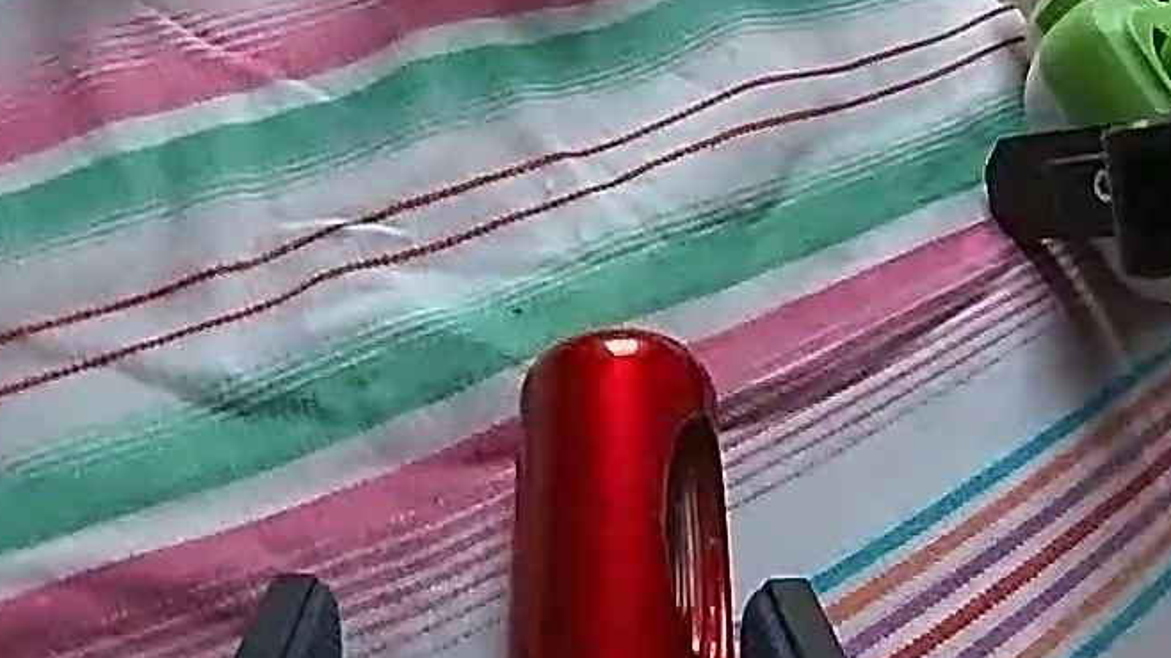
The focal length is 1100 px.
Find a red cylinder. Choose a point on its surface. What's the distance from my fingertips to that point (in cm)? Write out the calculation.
Where the fingertips would meet: at (532, 595), depth ≈ 13.1 cm
Red cylinder: at (621, 637), depth ≈ 11.2 cm
Ahead = object depth - fingertip depth = 11.2 - 13.1 = -1.9 cm
Right of the fingertips ≈ 1.0 cm
Down from the fingertips ≈ 0.0 cm
Total distance = sqrt(ahead^2 + right^2 + down^2) = sqrt((-1.9)^2 + 1.0^2 + 0.0^2) = 2.1 cm
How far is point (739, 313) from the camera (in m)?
0.165
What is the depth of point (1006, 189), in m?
0.180
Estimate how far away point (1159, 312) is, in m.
0.179
